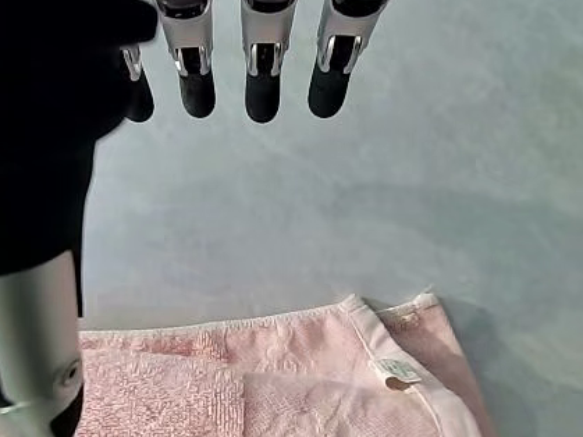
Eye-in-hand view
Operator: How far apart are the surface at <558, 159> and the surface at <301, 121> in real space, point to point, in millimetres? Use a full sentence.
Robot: The straight-line distance between the surface at <558, 159> and the surface at <301, 121> is 156 millimetres.
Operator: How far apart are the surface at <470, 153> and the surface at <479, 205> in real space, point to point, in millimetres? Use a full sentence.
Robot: The straight-line distance between the surface at <470, 153> and the surface at <479, 205> is 31 millimetres.
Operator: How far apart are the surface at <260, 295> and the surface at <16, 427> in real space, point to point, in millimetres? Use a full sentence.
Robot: The straight-line distance between the surface at <260, 295> and the surface at <16, 427> is 187 millimetres.
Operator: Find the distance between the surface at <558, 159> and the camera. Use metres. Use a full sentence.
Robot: Seen from the camera, the surface at <558, 159> lies at a depth of 0.292 metres.
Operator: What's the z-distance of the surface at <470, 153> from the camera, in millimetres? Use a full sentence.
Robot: The surface at <470, 153> is at a depth of 283 millimetres.
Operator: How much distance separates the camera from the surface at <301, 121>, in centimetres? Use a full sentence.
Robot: The surface at <301, 121> has a depth from the camera of 26.8 centimetres.
